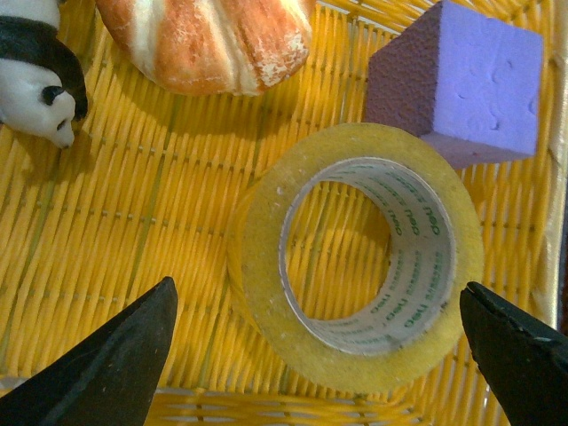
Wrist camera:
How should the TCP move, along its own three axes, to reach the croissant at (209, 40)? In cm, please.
3.8 cm to the left, 6.1 cm up and 7.8 cm forward
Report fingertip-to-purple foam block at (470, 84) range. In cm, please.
Approx. 11.9 cm
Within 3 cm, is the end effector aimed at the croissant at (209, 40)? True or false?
False
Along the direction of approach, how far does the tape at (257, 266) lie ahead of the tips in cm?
Approx. 2.8 cm
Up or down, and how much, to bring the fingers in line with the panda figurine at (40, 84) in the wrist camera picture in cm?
4.8 cm up
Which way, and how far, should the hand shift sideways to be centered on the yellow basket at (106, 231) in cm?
9.1 cm to the left
